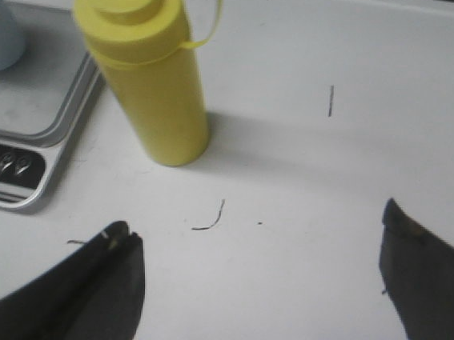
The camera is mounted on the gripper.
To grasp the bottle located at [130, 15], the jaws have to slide left.
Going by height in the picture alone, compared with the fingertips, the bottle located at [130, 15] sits higher.
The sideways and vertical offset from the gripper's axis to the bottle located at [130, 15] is 7 cm to the left and 6 cm up.
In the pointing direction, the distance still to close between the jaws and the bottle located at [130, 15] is 12 cm.
